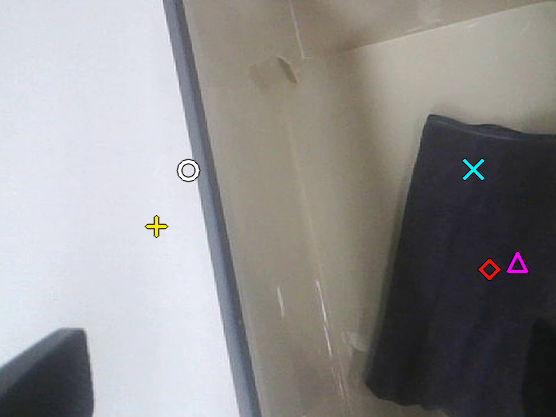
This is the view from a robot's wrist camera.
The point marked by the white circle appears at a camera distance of sixteen inches.
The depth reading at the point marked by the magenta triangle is fourteen inches.
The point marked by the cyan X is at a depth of fifteen inches.
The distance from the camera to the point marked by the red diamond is fourteen inches.
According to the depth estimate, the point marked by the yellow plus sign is sixteen inches from the camera.
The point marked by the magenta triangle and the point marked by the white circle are seven inches apart.
